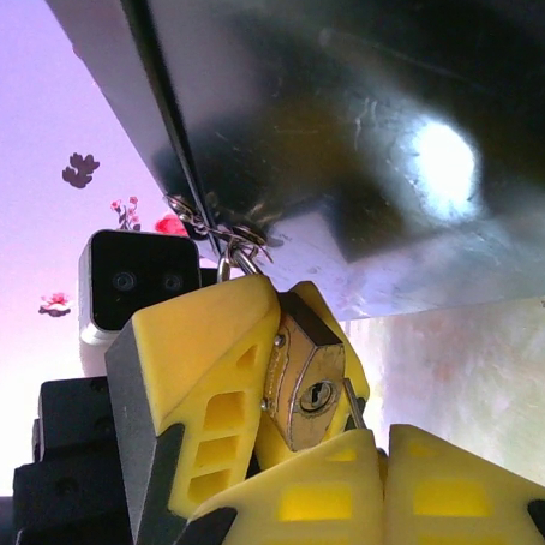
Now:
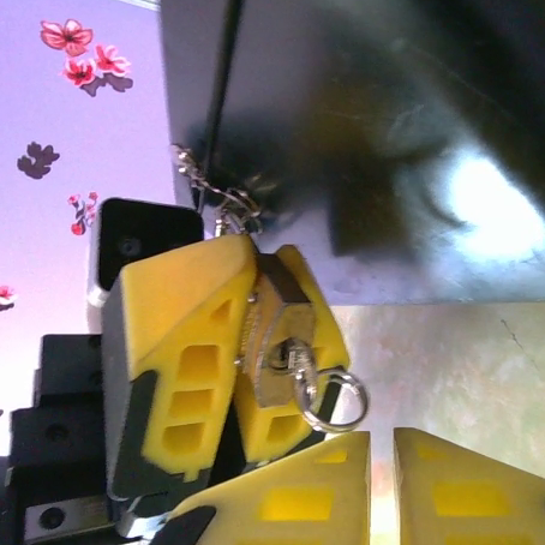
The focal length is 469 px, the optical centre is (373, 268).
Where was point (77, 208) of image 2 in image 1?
[119, 213]
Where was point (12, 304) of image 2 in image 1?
[69, 309]
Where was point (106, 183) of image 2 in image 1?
[144, 186]
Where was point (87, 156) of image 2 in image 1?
[125, 162]
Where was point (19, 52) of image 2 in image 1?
[57, 68]
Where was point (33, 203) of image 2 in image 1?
[79, 211]
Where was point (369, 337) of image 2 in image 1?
[401, 320]
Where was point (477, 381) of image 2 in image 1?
[508, 358]
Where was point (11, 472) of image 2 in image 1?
moved
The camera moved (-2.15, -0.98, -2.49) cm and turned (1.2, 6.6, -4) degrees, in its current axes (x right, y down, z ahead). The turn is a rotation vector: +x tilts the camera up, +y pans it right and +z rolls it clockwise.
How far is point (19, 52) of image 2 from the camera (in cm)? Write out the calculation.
Same point in image 1: (57, 68)
Lens distortion: small
Without the rotation = (57, 68) rotated by (-1.2, -6.6, 4) degrees = (-9, 37)
Parallax in x = -9 − 19 = -28 px
Pixels from centre = -9 − 373 = -382 px
Depth = (focal length × move right − pixels from centre × move ahead) ÷ parallax = (469 × (-2.15) − (-382) × (-2.49)) ÷ (-28) = (-1008.35 − 951.18) ÷ (-28) = -1959.53 ÷ (-28) = 70.0 cm
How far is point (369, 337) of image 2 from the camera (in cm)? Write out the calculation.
Same point in image 1: (401, 320)
Lens distortion: small
Without the rotation = (401, 320) rotated by (-1.2, -6.6, 4) degrees = (343, 330)
Parallax in x = 343 − 369 = -26 px
Pixels from centre = 343 − 373 = -30 px
Depth = (focal length × move right − pixels from centre × move ahead) ÷ parallax = (469 × (-2.15) − (-30) × (-2.49)) ÷ (-26) = (-1008.35 − 74.7) ÷ (-26) = -1083.05 ÷ (-26) = 41.7 cm
